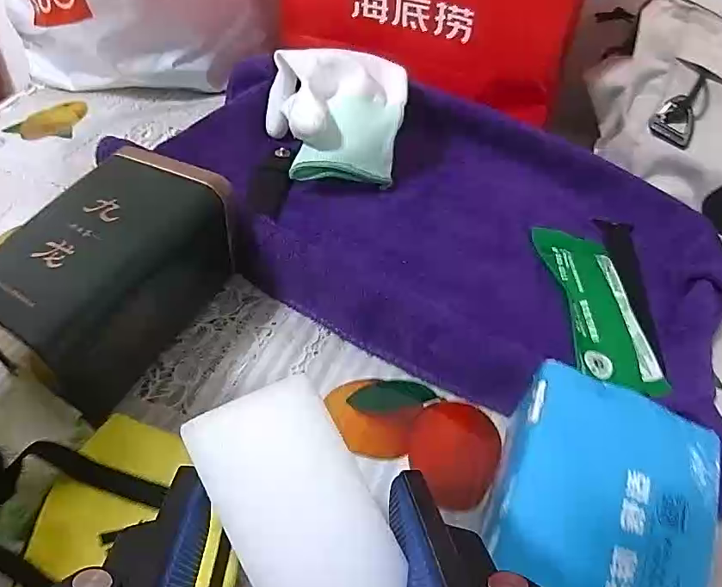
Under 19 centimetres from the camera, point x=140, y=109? no
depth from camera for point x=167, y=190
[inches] approximately 9.1 inches
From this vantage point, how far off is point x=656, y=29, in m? approximately 0.318 metres
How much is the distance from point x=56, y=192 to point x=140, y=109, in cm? approximately 12.2 centimetres
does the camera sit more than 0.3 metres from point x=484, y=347 no
